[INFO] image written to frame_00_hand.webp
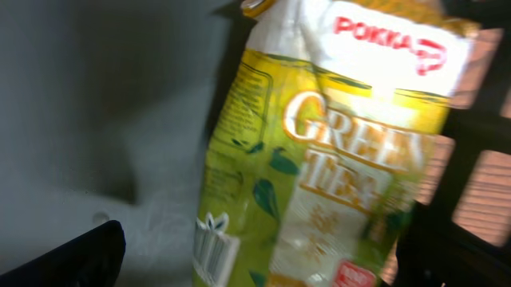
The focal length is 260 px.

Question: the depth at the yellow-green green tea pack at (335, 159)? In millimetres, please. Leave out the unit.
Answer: 80

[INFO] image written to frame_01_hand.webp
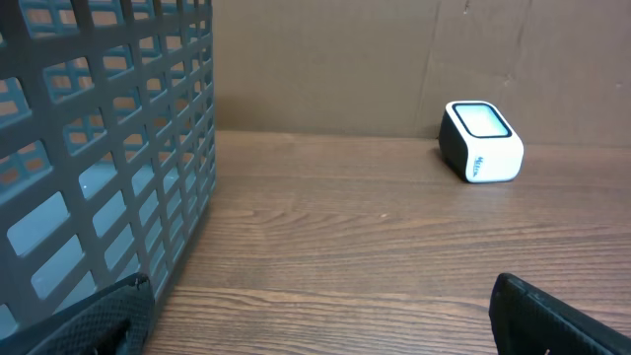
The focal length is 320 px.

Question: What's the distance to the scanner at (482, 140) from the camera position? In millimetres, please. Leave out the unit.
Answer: 457

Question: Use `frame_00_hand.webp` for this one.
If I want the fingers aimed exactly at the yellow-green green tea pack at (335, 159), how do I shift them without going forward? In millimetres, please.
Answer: right by 26 and up by 32

